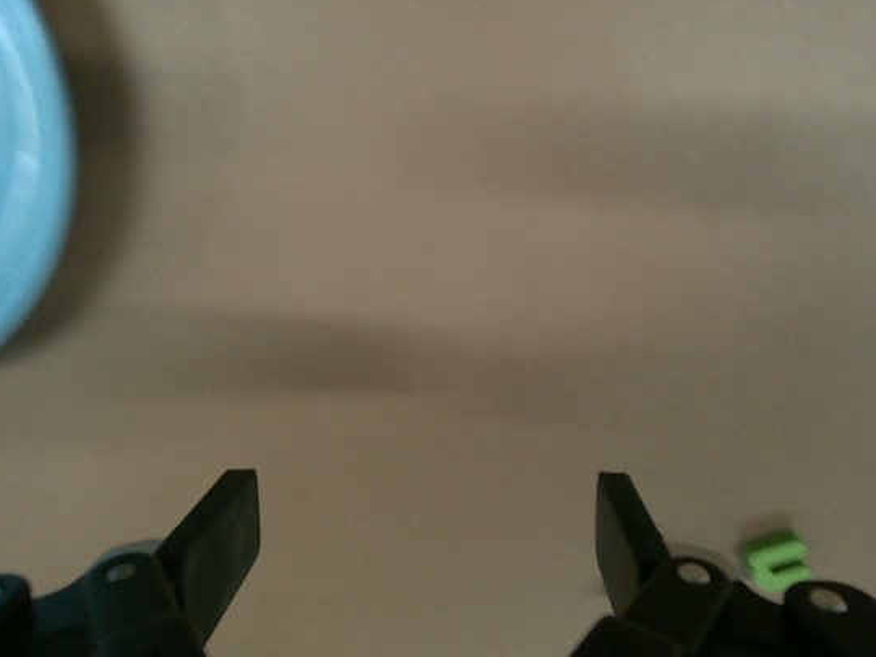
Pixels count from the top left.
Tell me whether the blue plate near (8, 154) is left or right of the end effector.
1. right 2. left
2
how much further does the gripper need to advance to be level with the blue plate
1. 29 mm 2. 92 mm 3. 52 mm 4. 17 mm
3
